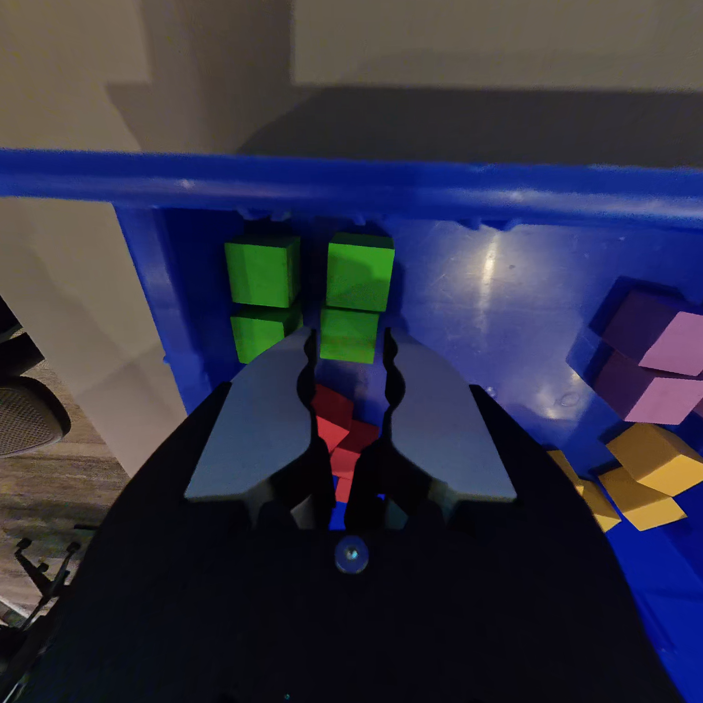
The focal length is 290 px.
Give the depth of point (501,380) relative to the camera.
a) 164 millimeters
b) 280 millimeters
a) 164 millimeters
Depth check: which is nearer the camera, point (56,298) or point (676,158)?
a) point (676,158)
b) point (56,298)
a) point (676,158)
Report the depth value at point (318,294).
a) 32 millimeters
b) 147 millimeters
c) 317 millimeters
d) 68 millimeters
b) 147 millimeters
